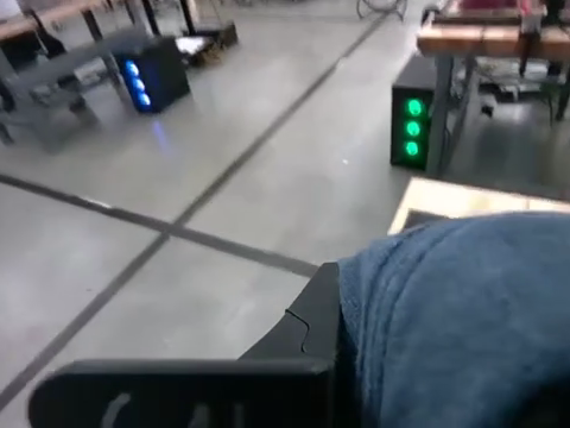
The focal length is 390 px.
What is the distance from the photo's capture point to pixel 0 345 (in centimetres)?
166.2

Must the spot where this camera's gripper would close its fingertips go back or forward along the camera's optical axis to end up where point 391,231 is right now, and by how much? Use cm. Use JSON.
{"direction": "forward", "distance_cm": 47.8}

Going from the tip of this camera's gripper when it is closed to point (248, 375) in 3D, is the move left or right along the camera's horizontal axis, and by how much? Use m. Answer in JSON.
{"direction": "left", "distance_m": 0.022}

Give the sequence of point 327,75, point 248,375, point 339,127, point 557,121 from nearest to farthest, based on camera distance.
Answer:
point 248,375 → point 557,121 → point 339,127 → point 327,75

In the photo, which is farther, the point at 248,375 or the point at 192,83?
the point at 192,83

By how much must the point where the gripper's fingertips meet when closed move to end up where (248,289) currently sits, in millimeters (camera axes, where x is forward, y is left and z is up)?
(1556, 171, -304)

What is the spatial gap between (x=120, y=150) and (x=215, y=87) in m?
1.045

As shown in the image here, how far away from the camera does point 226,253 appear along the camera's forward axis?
1.853 meters

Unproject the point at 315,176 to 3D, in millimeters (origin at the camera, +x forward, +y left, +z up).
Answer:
(2195, -176, 213)

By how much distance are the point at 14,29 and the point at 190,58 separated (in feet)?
5.019

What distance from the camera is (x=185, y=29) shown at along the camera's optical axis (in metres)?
4.050

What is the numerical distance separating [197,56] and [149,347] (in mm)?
3004

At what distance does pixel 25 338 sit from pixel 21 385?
0.757 feet

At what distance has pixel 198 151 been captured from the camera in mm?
2610

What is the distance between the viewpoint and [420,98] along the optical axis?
177.4 centimetres

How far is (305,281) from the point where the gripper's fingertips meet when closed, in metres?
1.562

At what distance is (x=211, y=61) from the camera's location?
3872 mm

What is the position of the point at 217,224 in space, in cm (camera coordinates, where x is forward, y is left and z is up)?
(202.8, 34.4, -5.3)

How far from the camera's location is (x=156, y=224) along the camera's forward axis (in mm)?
2112

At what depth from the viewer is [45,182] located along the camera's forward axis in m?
2.615

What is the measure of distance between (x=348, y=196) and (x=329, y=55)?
210.0 centimetres

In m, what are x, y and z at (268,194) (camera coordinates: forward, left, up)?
(2.141, 0.084, 0.107)

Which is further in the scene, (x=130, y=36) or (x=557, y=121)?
(x=130, y=36)

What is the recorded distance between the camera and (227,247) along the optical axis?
1884 mm

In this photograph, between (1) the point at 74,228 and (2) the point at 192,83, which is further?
(2) the point at 192,83

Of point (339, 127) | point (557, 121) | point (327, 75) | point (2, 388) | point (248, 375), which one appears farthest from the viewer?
point (327, 75)

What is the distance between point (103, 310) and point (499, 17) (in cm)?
192.7
